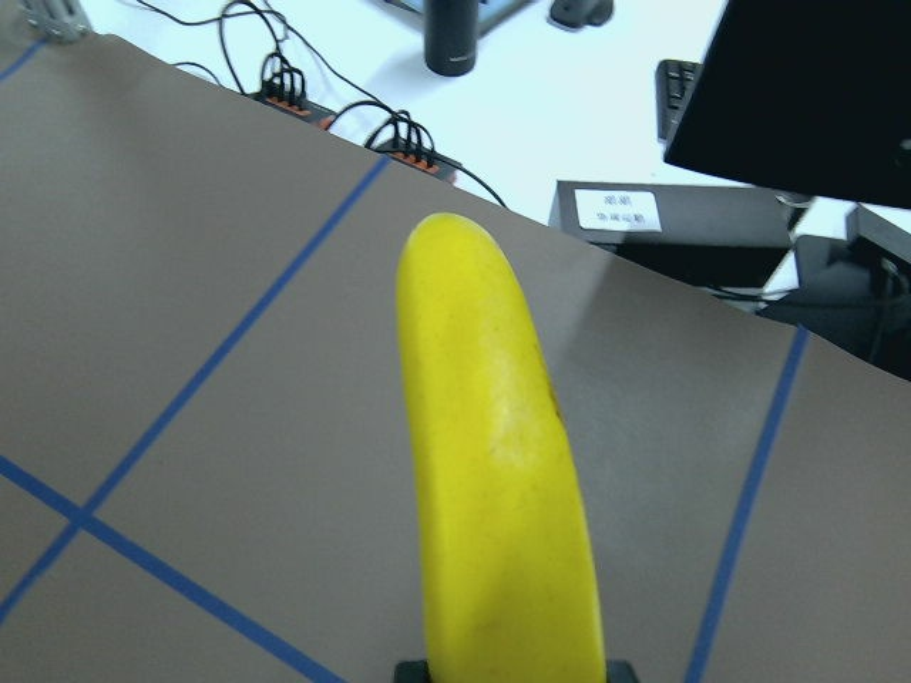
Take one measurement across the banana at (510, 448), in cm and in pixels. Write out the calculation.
True size: about 3.3 cm
Opposite edges: (413, 457), (568, 443)
Size in the image = sqrt((568 - 413)^2 + (457 - 443)^2) = 156 px
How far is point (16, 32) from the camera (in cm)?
70.0
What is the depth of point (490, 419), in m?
0.135
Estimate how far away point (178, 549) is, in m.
0.438
